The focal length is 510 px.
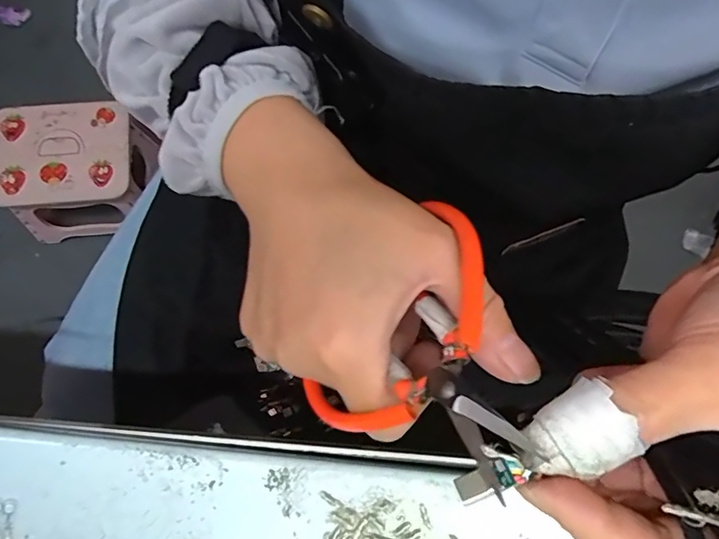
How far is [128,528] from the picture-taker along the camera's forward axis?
19.3cm

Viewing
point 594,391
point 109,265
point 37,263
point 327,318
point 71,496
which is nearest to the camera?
point 594,391

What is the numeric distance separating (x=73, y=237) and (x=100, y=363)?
618 mm

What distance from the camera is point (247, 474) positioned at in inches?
7.94

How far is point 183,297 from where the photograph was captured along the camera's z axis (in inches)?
16.94

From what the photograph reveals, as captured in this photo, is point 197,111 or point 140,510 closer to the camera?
point 140,510

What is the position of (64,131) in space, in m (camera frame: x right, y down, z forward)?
(-0.487, -0.229, 0.805)

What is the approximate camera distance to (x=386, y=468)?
0.684ft

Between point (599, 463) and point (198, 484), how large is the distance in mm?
145

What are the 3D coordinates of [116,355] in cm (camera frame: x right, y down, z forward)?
(-21.4, 7.6, 43.3)

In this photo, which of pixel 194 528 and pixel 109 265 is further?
pixel 109 265

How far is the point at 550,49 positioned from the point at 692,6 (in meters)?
0.050

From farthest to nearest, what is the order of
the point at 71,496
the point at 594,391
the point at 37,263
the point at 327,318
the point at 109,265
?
the point at 37,263 → the point at 109,265 → the point at 71,496 → the point at 327,318 → the point at 594,391

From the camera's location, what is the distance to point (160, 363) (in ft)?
1.480

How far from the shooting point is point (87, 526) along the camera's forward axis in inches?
7.53

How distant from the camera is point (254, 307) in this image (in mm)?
202

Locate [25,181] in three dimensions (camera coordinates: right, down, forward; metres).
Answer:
(-0.534, -0.142, 0.773)

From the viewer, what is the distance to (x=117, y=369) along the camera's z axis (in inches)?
17.24

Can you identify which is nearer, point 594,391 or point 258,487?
point 594,391

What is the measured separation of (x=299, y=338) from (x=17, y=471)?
12.9cm

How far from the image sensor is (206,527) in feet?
0.643

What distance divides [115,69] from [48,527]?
211 millimetres

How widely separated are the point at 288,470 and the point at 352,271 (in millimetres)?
88
